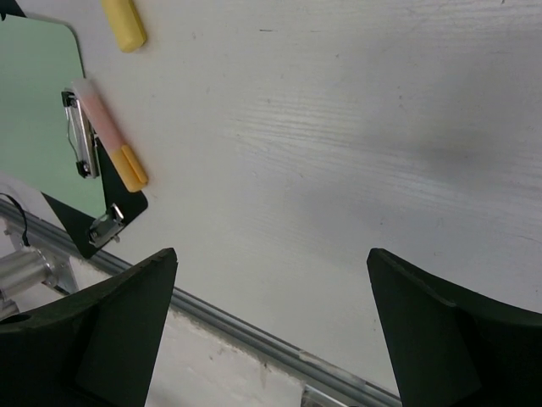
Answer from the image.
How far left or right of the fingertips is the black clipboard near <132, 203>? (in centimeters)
Left by 16 cm
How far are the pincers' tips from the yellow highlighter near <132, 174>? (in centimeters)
23 cm
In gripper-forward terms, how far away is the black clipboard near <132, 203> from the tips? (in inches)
7 in
